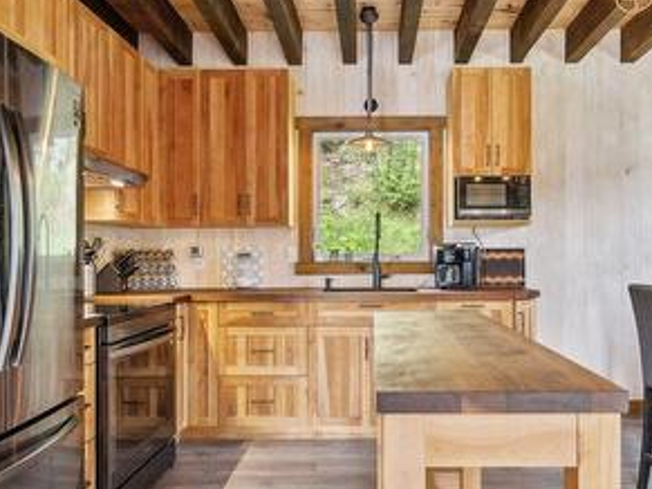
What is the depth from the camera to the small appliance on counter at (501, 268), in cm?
407.4
